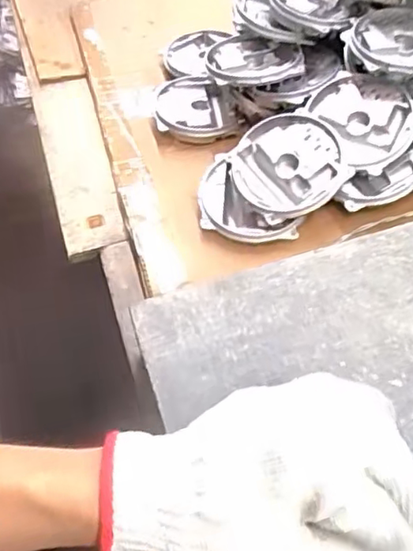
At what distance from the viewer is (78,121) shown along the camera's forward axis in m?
0.75

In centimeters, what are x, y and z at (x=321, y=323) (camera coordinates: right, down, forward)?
(8.5, 3.5, 44.8)

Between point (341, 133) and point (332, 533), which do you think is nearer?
point (332, 533)

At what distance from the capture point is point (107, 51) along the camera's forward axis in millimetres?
833

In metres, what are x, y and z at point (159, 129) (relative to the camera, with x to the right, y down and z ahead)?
(-0.053, -0.168, 0.685)

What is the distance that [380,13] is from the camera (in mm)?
627

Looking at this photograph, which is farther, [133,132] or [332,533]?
[133,132]

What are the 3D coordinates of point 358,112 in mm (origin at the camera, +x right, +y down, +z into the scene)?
(154, -166, 602)

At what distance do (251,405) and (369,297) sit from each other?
189 millimetres

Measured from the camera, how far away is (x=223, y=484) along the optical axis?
0.919 ft

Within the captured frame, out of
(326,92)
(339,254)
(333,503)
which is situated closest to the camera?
(333,503)

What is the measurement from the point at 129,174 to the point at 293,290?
0.28 metres

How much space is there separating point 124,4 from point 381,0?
44.2cm

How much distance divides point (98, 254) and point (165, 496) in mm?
356

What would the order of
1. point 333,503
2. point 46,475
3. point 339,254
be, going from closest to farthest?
point 333,503
point 46,475
point 339,254

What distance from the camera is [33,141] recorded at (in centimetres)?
142.5

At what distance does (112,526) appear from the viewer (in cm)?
28.6

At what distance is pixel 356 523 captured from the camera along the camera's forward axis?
0.903 ft

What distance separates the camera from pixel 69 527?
0.30m

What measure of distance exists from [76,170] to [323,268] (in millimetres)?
341

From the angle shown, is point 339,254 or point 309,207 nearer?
point 339,254

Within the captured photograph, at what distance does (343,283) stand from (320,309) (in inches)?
1.26
